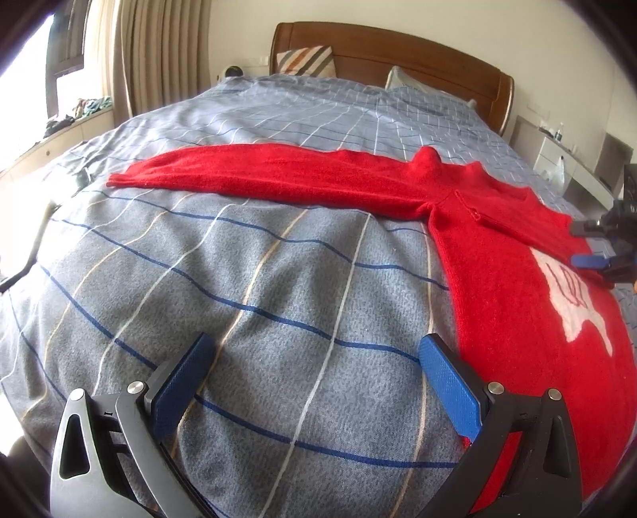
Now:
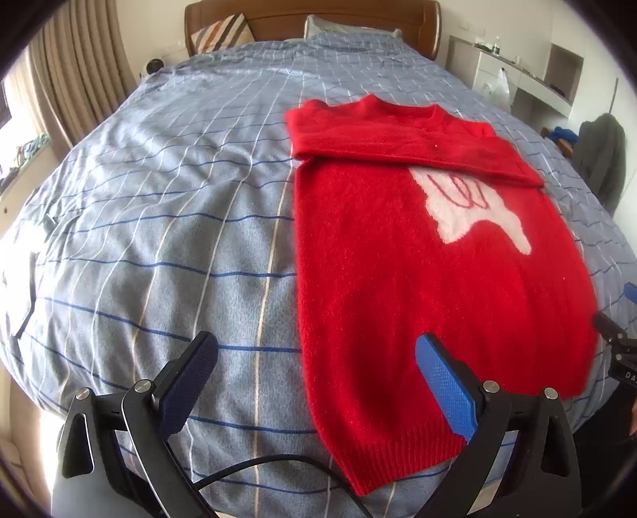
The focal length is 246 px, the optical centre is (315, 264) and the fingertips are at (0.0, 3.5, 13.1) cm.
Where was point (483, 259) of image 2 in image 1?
[591, 360]
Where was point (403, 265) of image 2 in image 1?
[547, 361]
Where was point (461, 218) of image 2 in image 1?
[574, 316]
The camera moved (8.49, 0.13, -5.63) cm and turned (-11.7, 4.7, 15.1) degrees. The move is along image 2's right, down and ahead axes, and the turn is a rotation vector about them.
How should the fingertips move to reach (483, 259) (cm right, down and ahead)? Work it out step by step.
Same point in image 1: (591, 360)
Lens distortion: too large to triangulate
Depth by eye ≈ 16.6 cm
Right of the camera ≈ 13.8 cm
Down from the camera ≈ -0.4 cm
Offset = (right, down, depth) − fingertips = (13.8, -0.4, 16.6) − (0.0, 3.5, 13.1) = (13.8, -3.9, 3.5) cm
If I closed now, would that point be between the fingertips? no
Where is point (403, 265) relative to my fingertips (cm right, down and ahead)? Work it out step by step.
Same point in image 1: (547, 361)
Lens distortion: too large to triangulate
Depth by eye ≈ 16.9 cm
Right of the camera ≈ 6.3 cm
Down from the camera ≈ 0.0 cm
Offset = (right, down, depth) − fingertips = (6.3, 0.0, 16.9) − (0.0, 3.5, 13.1) = (6.3, -3.5, 3.8) cm
If I closed now, would that point be between the fingertips? no
